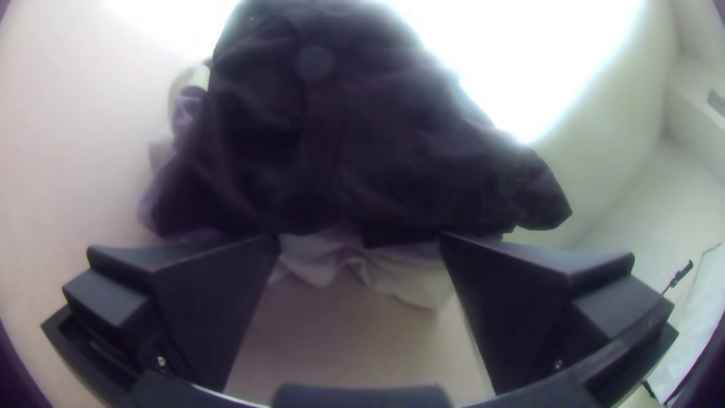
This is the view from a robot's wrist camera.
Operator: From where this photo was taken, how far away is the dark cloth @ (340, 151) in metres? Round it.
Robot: 0.14 m
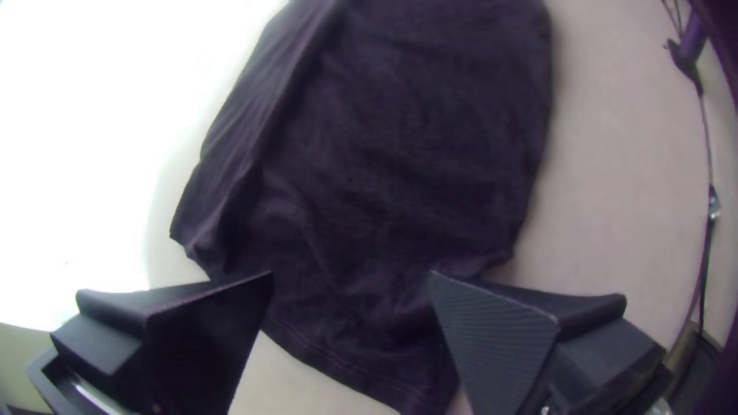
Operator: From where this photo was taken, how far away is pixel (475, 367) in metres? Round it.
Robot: 0.07 m
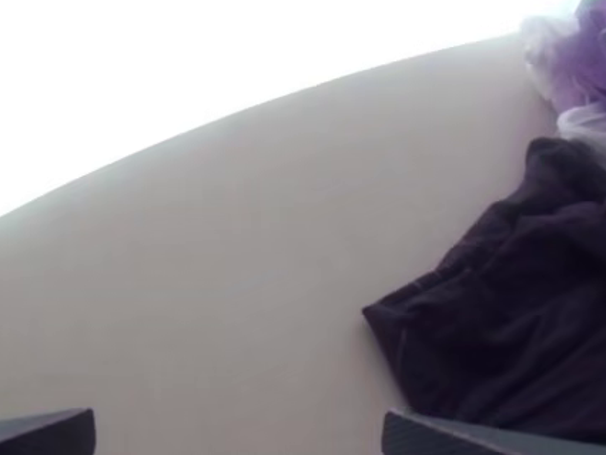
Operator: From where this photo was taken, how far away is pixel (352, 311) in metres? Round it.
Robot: 0.34 m
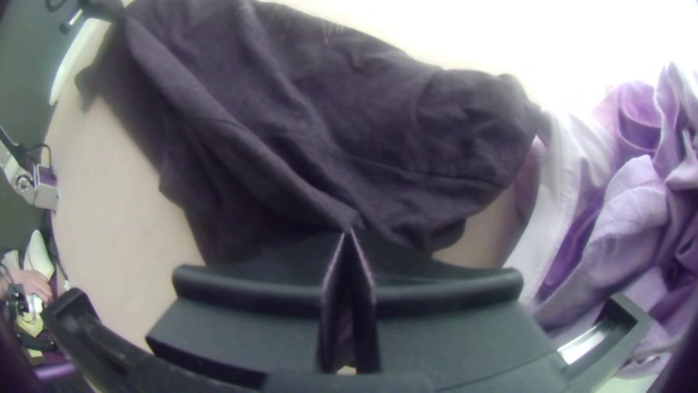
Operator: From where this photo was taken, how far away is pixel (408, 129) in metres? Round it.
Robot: 0.14 m
